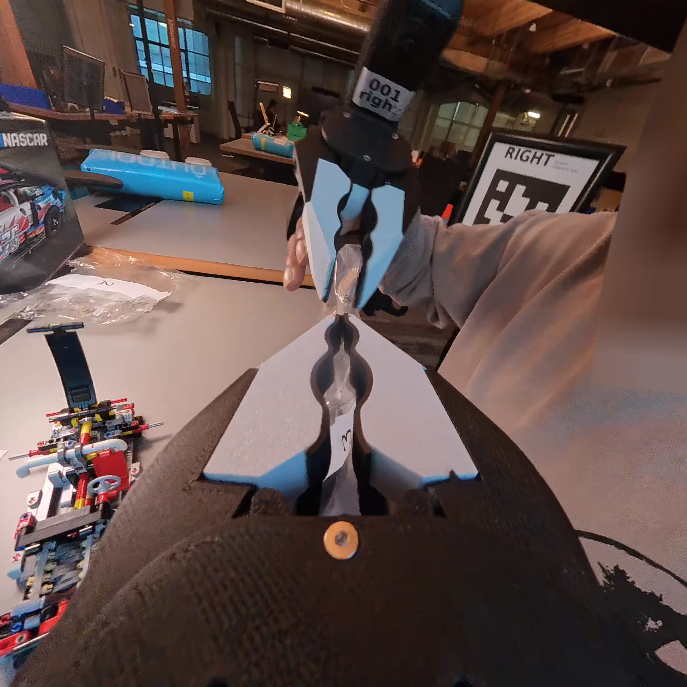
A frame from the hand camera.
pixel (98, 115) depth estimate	7.9 feet
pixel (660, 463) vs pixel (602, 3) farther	Pixel (602, 3)
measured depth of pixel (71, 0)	14.3 feet
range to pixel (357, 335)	0.4 feet
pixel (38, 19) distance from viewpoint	13.0 feet
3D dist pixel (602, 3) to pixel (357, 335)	16.6 feet
